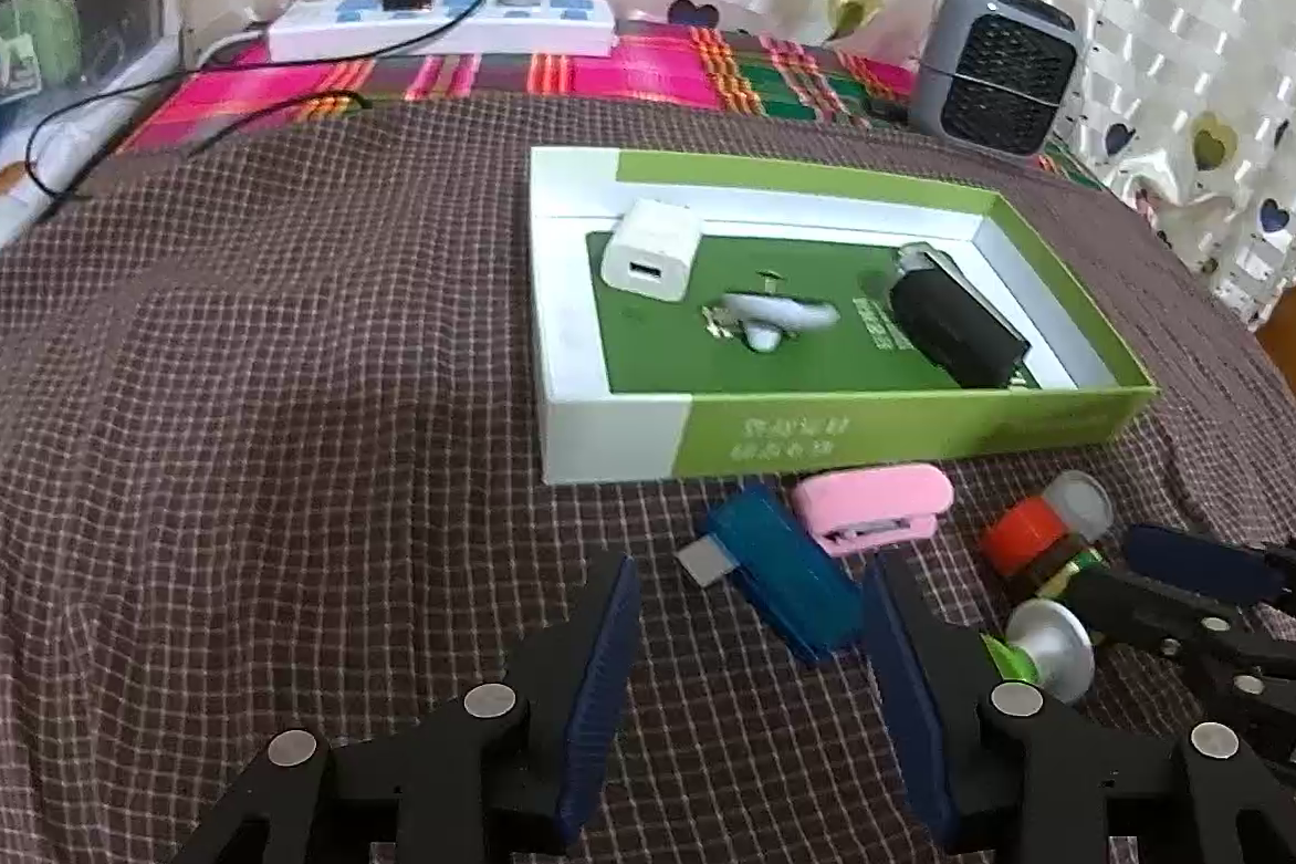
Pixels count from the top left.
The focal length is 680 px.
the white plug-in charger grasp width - 1.2 inches.
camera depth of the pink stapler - 7.6 inches.
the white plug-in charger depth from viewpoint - 9.8 inches.
